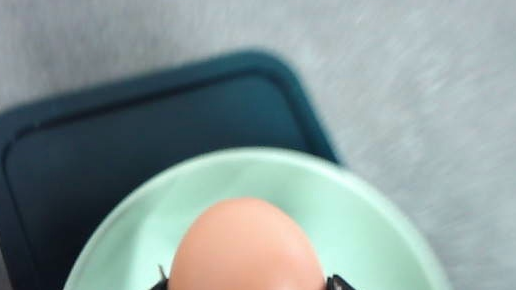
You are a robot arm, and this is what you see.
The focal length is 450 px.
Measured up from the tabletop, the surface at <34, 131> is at 0.0 in.
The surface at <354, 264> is 1.4 in above the tabletop.
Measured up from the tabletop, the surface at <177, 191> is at 2.0 in.
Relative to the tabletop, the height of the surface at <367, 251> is 1.7 in.
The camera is 8.5 in above the tabletop.
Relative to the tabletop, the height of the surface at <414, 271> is 2.2 in.
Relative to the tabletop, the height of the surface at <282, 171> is 2.2 in.
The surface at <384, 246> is 2.0 in above the tabletop.
